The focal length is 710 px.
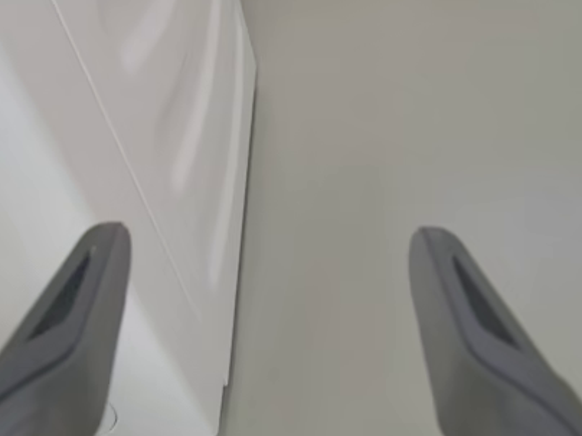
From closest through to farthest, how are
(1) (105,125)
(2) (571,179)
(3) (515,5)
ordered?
(1) (105,125)
(2) (571,179)
(3) (515,5)

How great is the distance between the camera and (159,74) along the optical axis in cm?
40.5

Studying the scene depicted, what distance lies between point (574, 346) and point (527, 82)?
0.270 meters

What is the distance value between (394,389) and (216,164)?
0.197 m

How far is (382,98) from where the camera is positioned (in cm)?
68.5

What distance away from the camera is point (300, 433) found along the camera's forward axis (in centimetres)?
48.7

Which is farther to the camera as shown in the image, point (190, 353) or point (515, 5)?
point (515, 5)

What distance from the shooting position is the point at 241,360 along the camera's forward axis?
1.741 ft

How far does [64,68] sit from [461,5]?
0.571 metres

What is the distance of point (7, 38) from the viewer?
245 mm

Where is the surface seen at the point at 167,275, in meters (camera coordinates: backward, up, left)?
(-0.399, -0.032, 0.068)

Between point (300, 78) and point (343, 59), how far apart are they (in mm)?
50

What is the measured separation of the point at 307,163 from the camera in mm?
650

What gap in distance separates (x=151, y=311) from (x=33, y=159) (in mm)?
120

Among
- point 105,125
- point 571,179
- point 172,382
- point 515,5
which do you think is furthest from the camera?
point 515,5

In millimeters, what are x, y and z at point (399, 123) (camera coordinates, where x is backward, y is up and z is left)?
(-658, 88, -102)

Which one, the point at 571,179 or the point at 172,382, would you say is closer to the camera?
the point at 172,382

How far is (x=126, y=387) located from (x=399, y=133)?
35.1cm

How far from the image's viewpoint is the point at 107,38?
13.06 inches

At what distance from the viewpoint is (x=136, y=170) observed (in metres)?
0.363

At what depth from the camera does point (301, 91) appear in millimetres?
715

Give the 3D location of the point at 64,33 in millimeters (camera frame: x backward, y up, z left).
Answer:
(-288, 78, 95)
